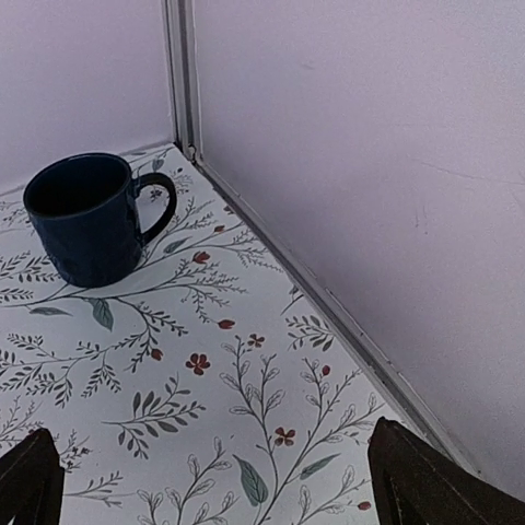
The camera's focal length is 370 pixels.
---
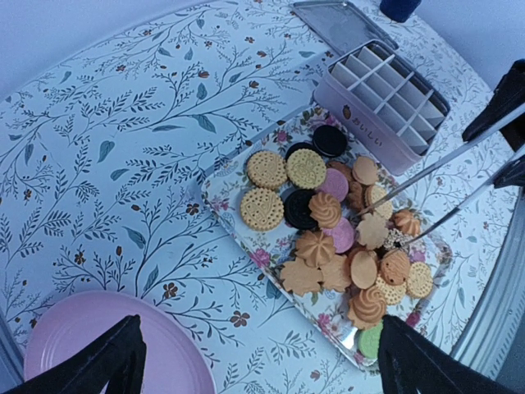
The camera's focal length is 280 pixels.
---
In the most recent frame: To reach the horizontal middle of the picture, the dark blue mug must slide left.
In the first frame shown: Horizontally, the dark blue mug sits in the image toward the left.
